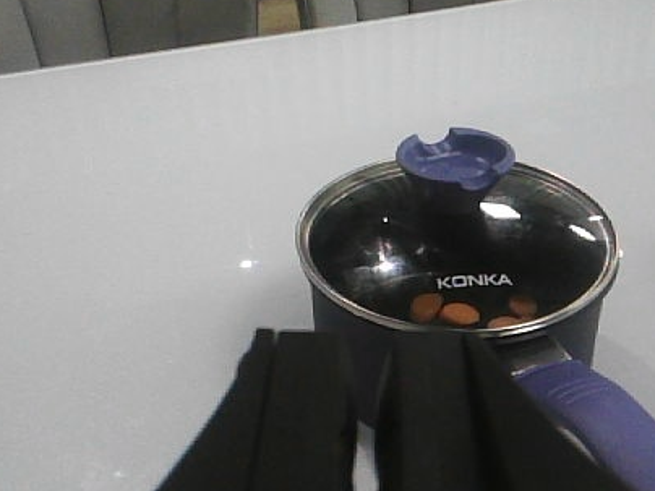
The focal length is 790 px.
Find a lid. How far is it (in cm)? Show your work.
Pixel: (505, 255)
Edge pixels: (299, 232), (613, 232)
Apparent size = 613 − 299 = 314 px
Real size ≈ 16.8 cm
Distance from the camera = focal length × real size ÷ apparent size = 790 × 16.8 ÷ 314 = 42.3 cm
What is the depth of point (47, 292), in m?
0.541
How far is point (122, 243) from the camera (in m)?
0.587
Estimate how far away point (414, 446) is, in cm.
9.5
